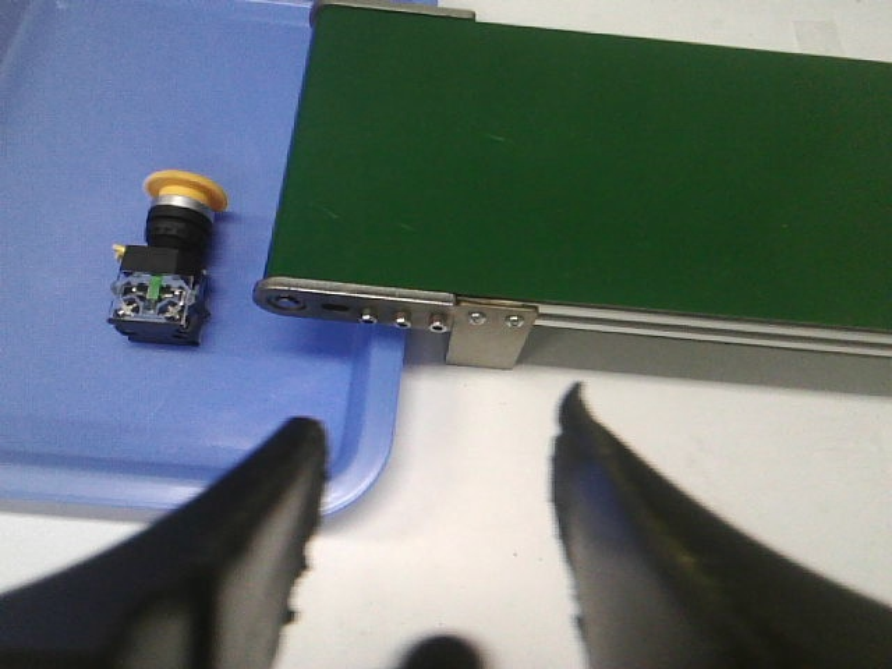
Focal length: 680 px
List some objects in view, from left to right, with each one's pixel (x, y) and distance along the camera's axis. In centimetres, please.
blue plastic tray: [96, 96]; 38.1 cm
green metal box: [482, 183]; 29.7 cm

